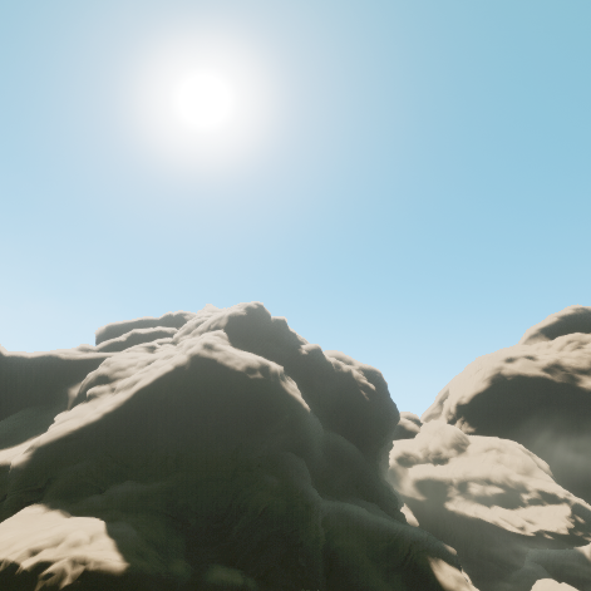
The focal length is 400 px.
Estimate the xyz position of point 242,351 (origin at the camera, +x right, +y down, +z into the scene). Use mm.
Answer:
(-5735, 6299, 43162)

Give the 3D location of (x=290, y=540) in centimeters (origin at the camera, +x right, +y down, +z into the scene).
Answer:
(-42, 1811, 2980)

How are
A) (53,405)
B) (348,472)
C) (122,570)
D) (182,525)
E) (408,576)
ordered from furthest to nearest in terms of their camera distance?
1. (348,472)
2. (53,405)
3. (408,576)
4. (182,525)
5. (122,570)

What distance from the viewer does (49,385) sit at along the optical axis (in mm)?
42896

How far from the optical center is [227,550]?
28562 mm

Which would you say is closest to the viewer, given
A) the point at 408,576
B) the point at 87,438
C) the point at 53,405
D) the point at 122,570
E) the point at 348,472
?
the point at 122,570

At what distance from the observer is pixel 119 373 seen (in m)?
40.2

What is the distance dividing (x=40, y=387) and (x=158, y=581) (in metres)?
29.0

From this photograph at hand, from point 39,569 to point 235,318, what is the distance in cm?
3318

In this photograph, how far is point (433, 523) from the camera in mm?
73573

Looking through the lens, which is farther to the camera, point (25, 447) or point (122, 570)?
point (25, 447)

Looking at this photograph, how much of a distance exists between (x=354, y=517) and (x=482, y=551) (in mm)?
42355

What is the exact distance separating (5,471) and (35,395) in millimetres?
14266

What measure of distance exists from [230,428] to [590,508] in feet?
200

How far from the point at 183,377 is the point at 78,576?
18232mm

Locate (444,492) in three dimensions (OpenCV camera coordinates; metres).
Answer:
(27.27, 36.53, 74.98)

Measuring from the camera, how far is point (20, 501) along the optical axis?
26.9 metres

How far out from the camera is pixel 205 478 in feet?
107

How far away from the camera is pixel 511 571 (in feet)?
221

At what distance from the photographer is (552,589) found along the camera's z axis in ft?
163

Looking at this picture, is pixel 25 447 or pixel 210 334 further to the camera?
pixel 210 334

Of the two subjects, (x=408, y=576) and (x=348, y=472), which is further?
(x=348, y=472)

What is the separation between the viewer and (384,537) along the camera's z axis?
38.1 meters
